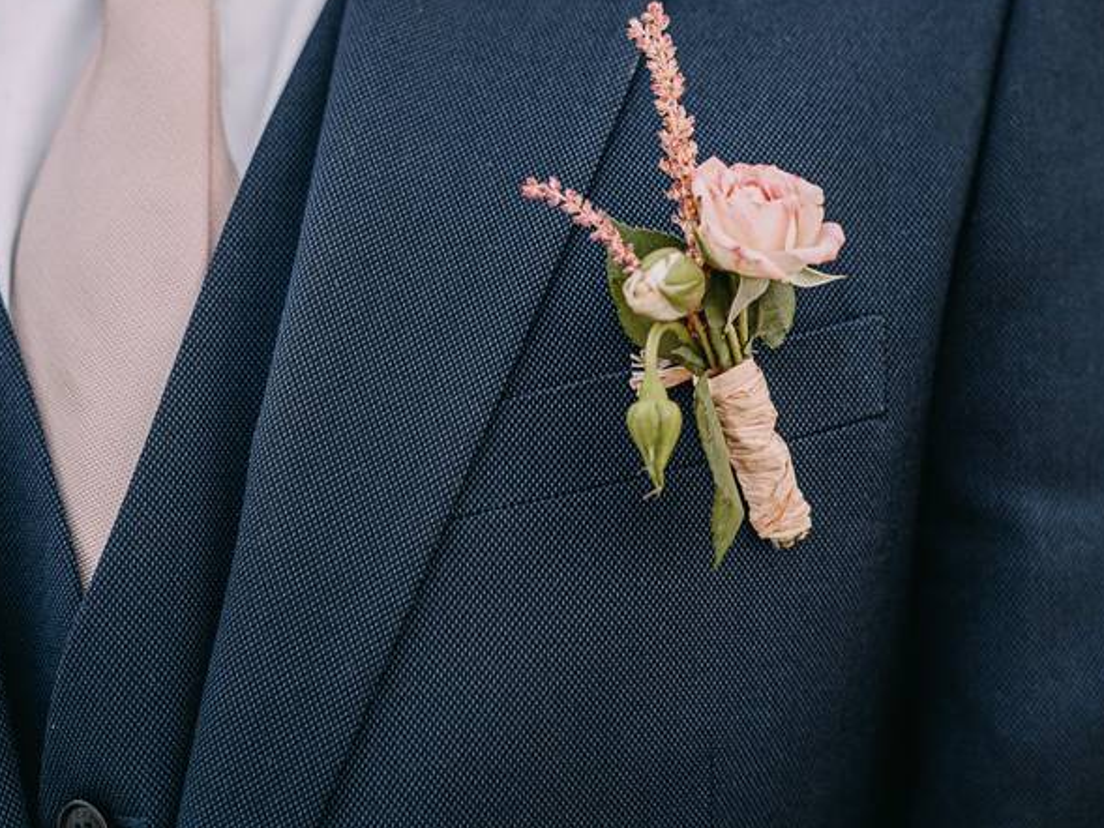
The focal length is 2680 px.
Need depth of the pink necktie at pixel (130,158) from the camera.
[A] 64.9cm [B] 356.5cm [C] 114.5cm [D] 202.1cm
A
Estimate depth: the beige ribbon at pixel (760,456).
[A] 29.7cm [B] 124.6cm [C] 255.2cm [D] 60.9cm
D
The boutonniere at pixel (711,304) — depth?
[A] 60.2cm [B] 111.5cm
A
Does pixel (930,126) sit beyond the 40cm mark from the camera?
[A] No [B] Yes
B
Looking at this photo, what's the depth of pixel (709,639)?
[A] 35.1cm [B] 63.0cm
B
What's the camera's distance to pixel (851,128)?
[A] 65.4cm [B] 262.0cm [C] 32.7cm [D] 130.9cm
A
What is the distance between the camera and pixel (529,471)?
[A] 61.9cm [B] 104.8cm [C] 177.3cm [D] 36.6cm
A
